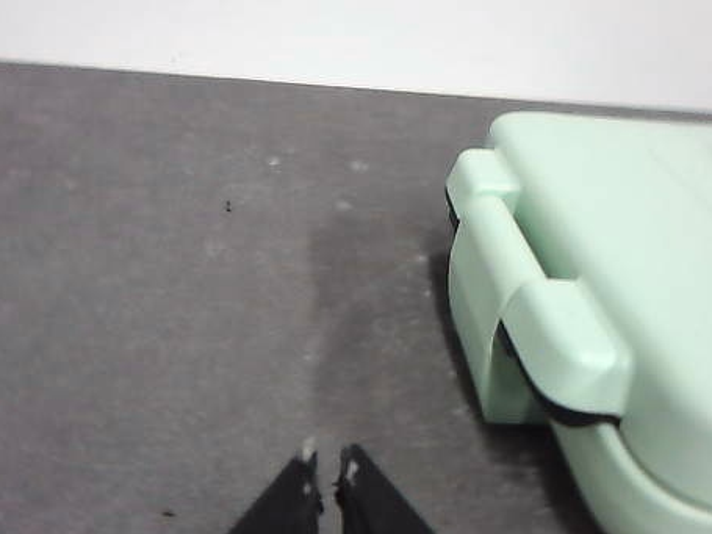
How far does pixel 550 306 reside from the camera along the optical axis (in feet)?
0.82

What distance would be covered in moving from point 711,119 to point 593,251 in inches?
22.07

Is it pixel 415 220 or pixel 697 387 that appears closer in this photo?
pixel 697 387

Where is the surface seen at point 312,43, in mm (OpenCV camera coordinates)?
(-42, -213, 690)

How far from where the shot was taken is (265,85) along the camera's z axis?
26.76 inches

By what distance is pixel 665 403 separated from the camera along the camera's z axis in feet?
0.69

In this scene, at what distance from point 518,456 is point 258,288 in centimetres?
16.0

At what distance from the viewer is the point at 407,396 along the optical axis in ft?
1.04

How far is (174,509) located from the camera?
0.25m

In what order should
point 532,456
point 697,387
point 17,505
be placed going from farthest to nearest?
point 532,456 → point 17,505 → point 697,387

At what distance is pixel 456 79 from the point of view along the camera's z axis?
72.3 cm

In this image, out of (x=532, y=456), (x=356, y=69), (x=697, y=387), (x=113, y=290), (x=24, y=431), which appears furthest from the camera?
(x=356, y=69)

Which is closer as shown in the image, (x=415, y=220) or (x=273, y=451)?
(x=273, y=451)

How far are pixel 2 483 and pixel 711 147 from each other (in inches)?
14.21

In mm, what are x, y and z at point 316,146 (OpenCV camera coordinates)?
(-31, -95, 564)

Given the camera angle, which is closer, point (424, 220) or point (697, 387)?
point (697, 387)

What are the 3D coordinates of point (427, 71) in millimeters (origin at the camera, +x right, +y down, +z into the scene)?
(71, -193, 716)

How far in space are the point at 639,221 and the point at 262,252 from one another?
0.678ft

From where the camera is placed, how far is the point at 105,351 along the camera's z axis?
31.9 cm

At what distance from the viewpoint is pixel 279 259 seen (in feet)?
1.34

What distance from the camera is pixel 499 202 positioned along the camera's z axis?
329mm

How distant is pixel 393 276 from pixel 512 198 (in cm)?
9.7

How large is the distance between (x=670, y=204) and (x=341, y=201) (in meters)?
0.23
